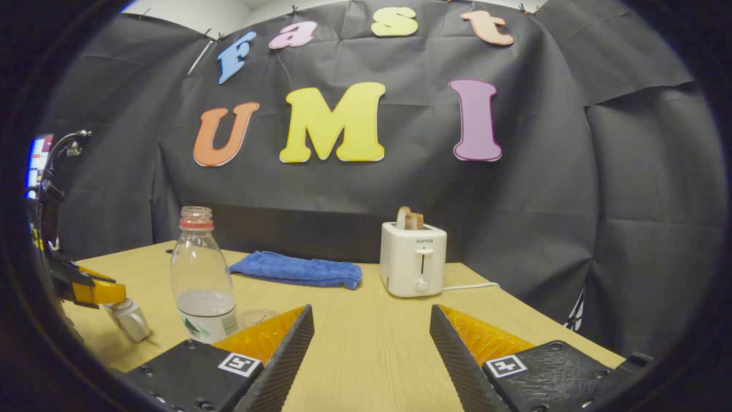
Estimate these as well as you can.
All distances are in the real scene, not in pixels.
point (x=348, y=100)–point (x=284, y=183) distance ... 37.4 cm.
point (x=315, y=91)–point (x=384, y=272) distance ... 70.5 cm.
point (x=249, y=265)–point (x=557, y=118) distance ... 108.5 cm.
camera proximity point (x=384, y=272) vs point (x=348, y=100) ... Point (x=384, y=272).
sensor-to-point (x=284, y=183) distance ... 71.9 cm.
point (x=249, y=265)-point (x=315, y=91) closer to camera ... Point (x=249, y=265).
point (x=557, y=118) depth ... 53.4 cm.
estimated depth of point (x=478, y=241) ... 64.4 cm.
